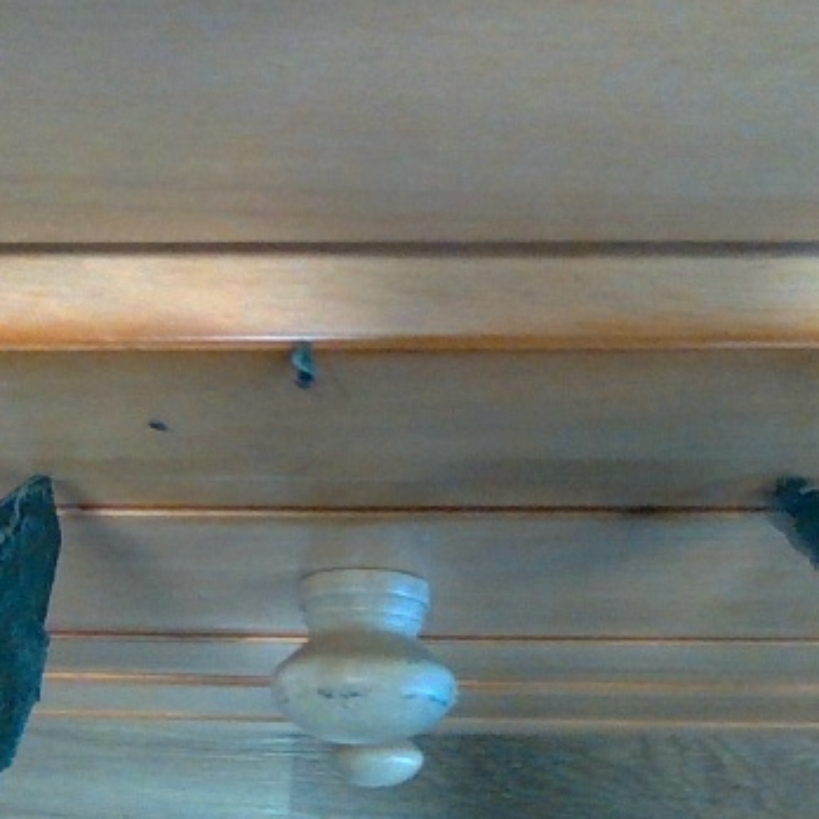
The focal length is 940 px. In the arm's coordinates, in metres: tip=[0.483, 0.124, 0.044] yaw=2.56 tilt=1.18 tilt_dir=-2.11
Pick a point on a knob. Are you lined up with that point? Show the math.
Knob: at (365, 676)
Going straight down, the gripper lands at: (421, 498)
Gap right in the picture: about -0.008 m
Gap up in the picture: about -0.012 m
Picture right, in the arm's axes = (cos(yaw), sin(yaw)) = (cos(2.56), sin(2.56)) = (-0.836, 0.549)
Picture up, in the arm's axes = (-sin(yaw), cos(yaw)) = (-0.549, -0.836)
Move = gap right * picture right + gap up * picture up = -0.008 * (-0.836, 0.549) + (-0.012) * (-0.549, -0.836) = (0.013, 0.006) m
New position = tip + move = (0.483, 0.124) + (0.013, 0.006) = (0.496, 0.130) m
Distance to move = sqrt(0.013^2 + 0.006^2) = 0.014 m
Lined up (within 0.02 m)? 0.014 < 0.02, so yes
